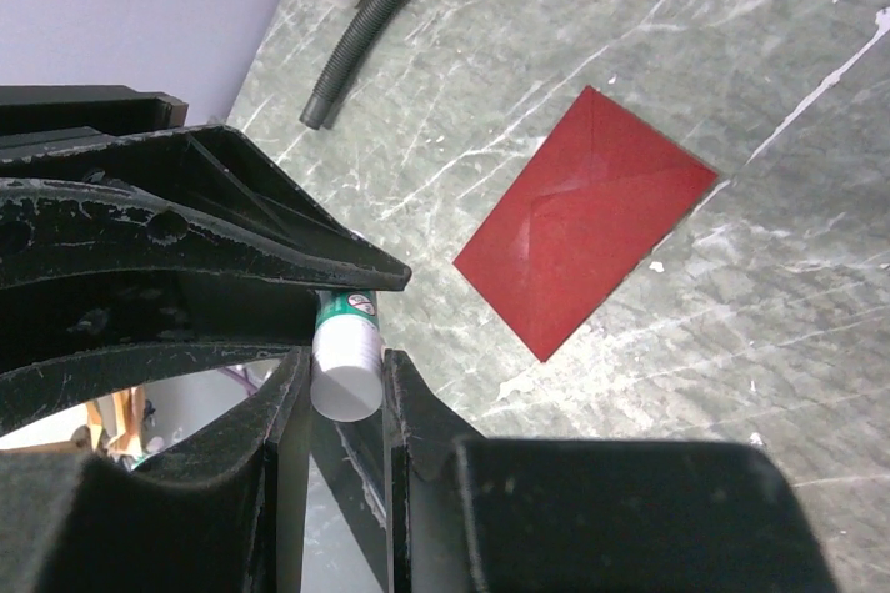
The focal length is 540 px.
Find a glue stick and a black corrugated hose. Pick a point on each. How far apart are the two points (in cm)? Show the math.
Glue stick: at (348, 381), depth ≈ 11.4 cm
Black corrugated hose: at (323, 100), depth ≈ 53.7 cm
Gap in the image plane ≈ 21.3 cm
Depth gap = 53.7 − 11.4 = 42.3 cm
Distance = √(gap in the image plane² + depth gap²) = √(21.3² + 42.3²) = 47.4 cm
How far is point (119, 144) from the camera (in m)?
0.13
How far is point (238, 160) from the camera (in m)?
0.18
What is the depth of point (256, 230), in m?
0.16
